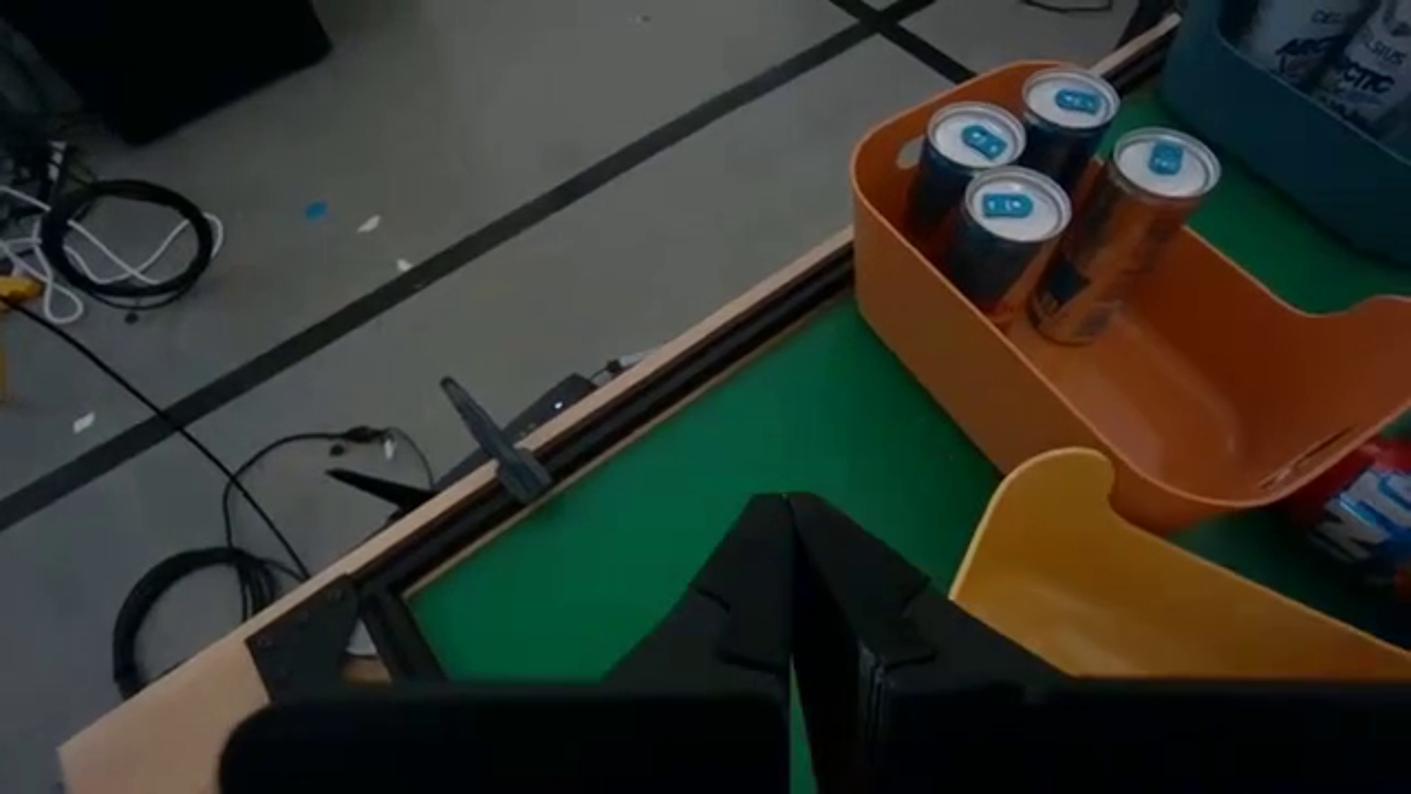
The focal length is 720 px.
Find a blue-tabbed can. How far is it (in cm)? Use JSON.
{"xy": [1017, 210], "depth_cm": 36.4}
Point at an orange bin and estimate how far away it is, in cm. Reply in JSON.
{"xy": [1226, 389], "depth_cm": 44.3}
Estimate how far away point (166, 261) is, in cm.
164.9
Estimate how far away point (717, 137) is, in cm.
183.4
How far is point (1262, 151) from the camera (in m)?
0.526
